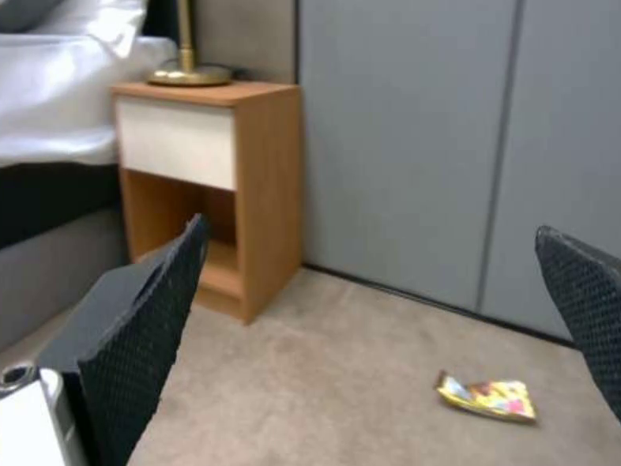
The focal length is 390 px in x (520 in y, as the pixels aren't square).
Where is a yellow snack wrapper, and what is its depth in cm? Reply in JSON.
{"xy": [489, 398], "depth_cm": 78.9}
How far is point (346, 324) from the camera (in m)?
1.020
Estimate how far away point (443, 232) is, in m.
1.051
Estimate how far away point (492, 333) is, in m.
1.008
